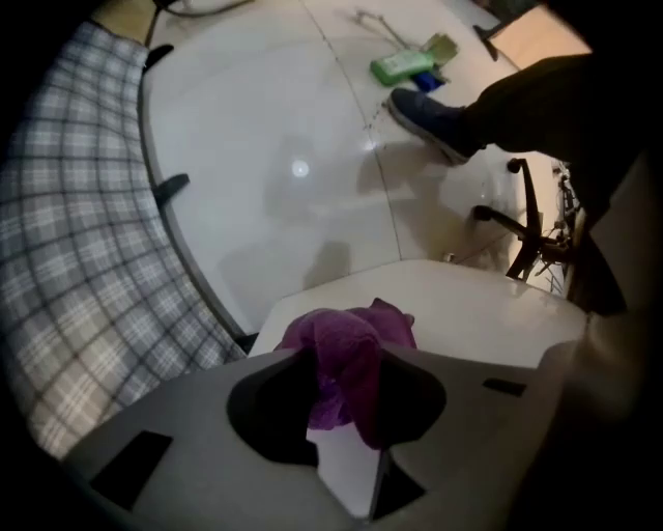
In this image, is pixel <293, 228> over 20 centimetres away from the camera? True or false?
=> True.
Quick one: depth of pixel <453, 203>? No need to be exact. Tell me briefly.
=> The camera is 40 centimetres from pixel <453, 203>.
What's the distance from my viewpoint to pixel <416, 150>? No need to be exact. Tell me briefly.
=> The camera is 35 centimetres from pixel <416, 150>.
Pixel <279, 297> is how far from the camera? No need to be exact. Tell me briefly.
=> I'd estimate 43 centimetres.
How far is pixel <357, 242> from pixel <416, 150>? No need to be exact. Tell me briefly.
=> ~31 centimetres
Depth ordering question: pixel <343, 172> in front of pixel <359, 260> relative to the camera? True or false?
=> True.
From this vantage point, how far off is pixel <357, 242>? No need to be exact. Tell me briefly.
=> Maybe 41 centimetres.
